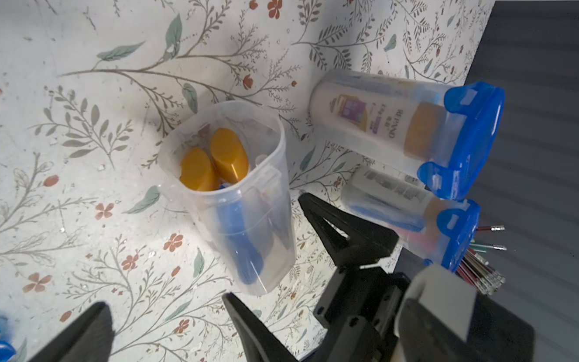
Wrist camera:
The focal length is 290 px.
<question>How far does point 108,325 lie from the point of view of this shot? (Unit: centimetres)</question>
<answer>9.4 cm.</answer>
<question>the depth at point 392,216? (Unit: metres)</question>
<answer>0.403 m.</answer>
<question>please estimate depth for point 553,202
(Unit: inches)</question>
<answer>26.1 in.</answer>
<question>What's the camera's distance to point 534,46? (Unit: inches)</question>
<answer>25.8 in.</answer>
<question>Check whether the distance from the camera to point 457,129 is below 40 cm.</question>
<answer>Yes.</answer>
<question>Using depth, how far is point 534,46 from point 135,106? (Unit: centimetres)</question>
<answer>79.9 cm.</answer>
